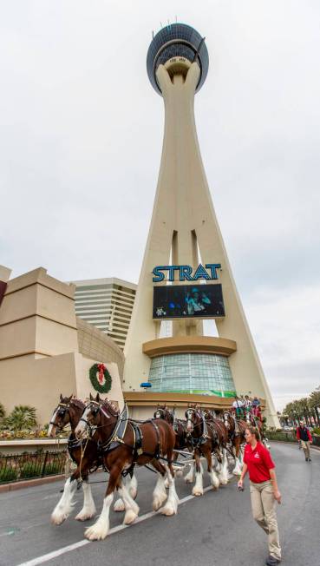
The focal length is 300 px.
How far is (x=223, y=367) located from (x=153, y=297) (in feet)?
48.5

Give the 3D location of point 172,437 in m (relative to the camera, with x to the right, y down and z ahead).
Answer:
(0.29, 3.74, 7.27)

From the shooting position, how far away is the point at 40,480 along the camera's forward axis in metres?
9.55

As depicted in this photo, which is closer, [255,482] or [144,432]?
[255,482]

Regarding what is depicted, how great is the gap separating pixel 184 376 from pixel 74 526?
114ft

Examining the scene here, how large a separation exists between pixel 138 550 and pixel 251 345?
1625 inches

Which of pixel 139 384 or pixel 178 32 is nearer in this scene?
pixel 139 384

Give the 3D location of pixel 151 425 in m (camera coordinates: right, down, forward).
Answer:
(-0.20, 3.25, 6.81)

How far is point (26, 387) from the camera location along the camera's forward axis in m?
17.5

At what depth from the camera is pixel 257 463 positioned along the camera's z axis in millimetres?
4418

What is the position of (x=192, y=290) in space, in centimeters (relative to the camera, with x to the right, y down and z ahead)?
(512, 114, 4647)

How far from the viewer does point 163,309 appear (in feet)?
151

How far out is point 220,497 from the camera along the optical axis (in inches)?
295

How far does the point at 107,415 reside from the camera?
5.94 meters

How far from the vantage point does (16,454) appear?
35.0ft

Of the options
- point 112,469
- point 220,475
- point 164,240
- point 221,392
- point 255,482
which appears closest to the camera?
point 255,482

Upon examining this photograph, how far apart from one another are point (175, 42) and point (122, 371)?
7481cm

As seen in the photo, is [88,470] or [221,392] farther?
[221,392]

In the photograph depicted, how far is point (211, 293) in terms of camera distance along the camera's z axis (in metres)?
46.0

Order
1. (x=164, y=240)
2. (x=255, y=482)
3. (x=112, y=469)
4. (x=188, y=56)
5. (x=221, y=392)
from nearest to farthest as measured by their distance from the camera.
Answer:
(x=255, y=482)
(x=112, y=469)
(x=221, y=392)
(x=164, y=240)
(x=188, y=56)

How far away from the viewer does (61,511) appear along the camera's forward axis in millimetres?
5324

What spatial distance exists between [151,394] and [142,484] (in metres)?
25.0

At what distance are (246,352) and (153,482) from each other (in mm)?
35760
